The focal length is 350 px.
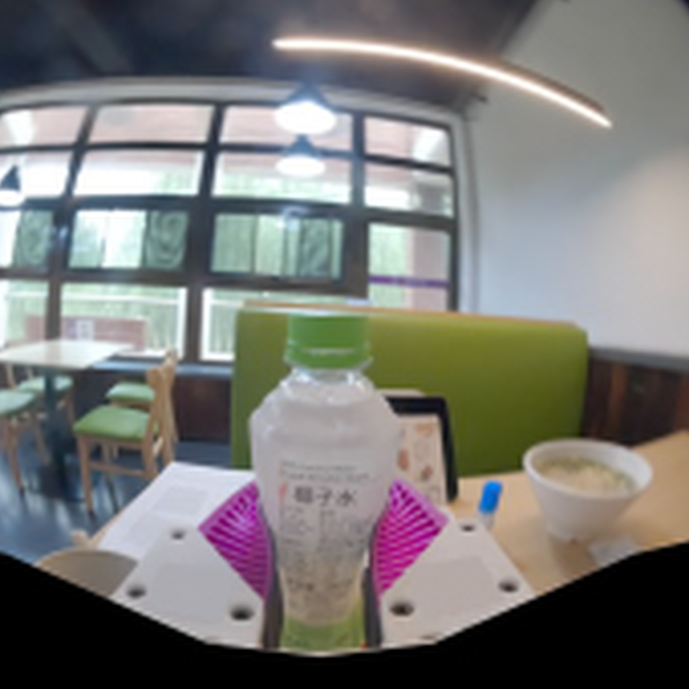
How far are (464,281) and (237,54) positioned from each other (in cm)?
295.6

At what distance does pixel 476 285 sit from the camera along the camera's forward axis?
114.01 inches

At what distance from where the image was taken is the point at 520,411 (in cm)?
116.2

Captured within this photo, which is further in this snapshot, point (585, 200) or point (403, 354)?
point (585, 200)

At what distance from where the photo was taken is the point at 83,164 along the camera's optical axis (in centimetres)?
233.4

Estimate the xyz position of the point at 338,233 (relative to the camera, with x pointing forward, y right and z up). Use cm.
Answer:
(303.5, -4.5, 98.4)

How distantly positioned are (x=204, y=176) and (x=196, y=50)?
4.161ft

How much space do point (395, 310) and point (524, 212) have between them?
1.578 m

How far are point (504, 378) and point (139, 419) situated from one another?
169.6 cm

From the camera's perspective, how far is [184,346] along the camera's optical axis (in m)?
2.858

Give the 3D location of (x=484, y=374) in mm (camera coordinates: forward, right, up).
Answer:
(1145, 478, -105)

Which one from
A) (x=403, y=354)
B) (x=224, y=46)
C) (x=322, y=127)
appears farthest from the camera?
(x=224, y=46)

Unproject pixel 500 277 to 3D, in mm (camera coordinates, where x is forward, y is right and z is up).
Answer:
(2444, 1173, 490)

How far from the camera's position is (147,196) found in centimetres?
259.6

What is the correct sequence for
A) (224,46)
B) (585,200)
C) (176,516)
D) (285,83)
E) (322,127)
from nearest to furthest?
(176,516) < (585,200) < (322,127) < (224,46) < (285,83)

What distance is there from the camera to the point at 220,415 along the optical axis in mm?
2736

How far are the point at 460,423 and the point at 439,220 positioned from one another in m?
2.537

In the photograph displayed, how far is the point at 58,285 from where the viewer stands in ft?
7.815

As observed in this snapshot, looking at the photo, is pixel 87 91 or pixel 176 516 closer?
pixel 176 516

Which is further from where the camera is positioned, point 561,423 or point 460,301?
point 460,301

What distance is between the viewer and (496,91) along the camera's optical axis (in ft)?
6.905

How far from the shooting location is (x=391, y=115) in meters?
2.967

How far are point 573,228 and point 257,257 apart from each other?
2427 mm
